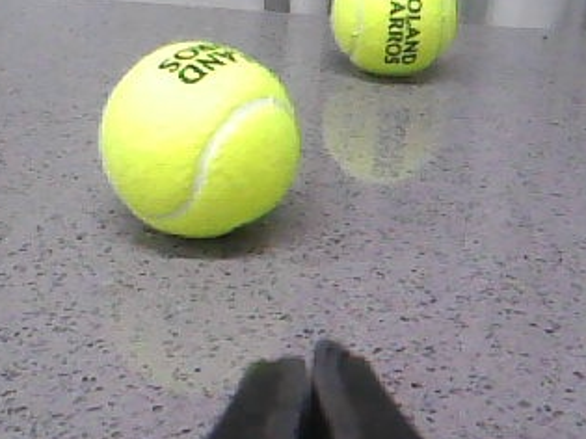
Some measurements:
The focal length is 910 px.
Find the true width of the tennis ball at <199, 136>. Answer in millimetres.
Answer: It's about 66 millimetres across.
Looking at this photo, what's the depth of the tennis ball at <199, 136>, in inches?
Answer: Looks like 11.3 inches.
